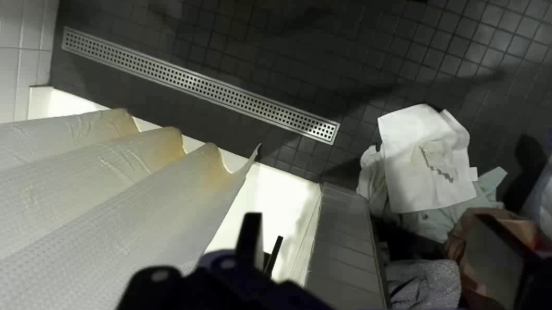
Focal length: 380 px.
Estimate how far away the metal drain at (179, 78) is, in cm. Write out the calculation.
True span ~ 88.8 cm
Opposite edges: (63, 37), (336, 134)
Span in pixels = sqrt((336 - 63)**2 + (134 - 37)**2) = 290 px
Depth = focal length * true span / span in pixels = 380 * 88.8 / 290 = 116.4 cm
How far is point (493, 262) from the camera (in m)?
0.142
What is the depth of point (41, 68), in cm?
119.5
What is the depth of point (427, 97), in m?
1.104
